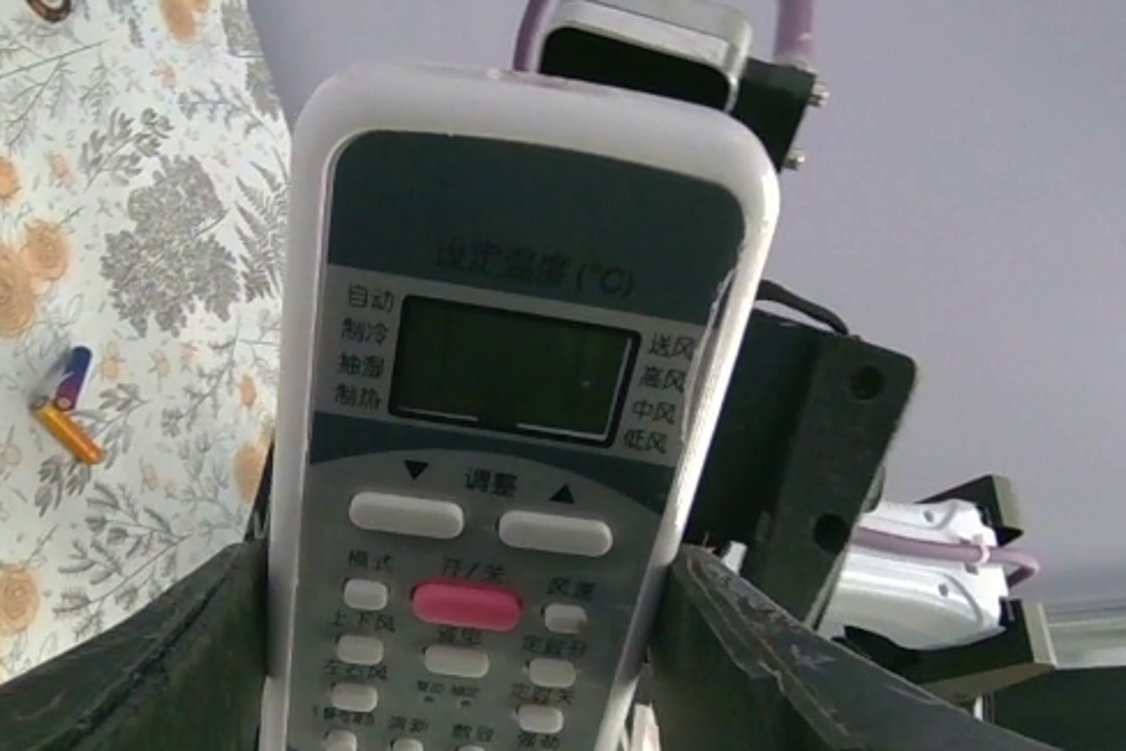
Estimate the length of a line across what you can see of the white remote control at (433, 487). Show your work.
True size ≈ 5.4 cm
Opposite edges: (275, 476), (687, 505)
Size in the image = √((687 − 275)² + (505 − 476)²) = 413 px
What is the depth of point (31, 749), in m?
0.075
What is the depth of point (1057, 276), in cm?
73.6
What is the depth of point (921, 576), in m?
0.437
